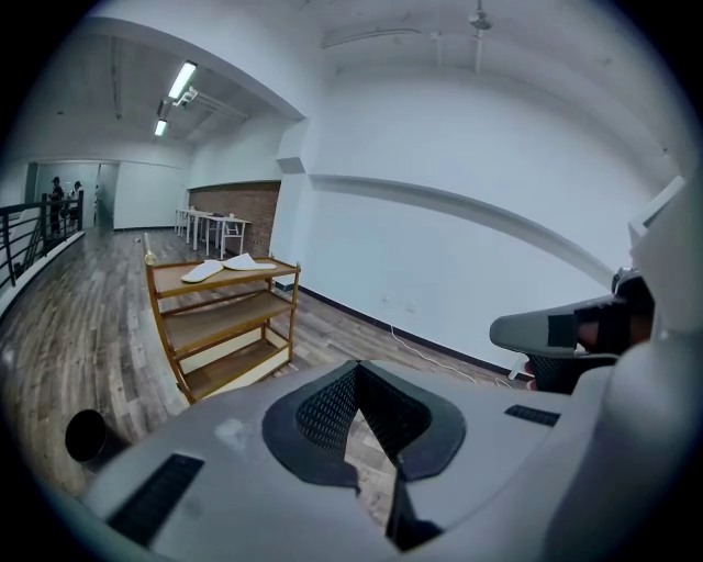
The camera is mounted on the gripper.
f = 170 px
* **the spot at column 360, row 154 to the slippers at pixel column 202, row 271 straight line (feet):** 5.5
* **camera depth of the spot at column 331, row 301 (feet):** 6.6
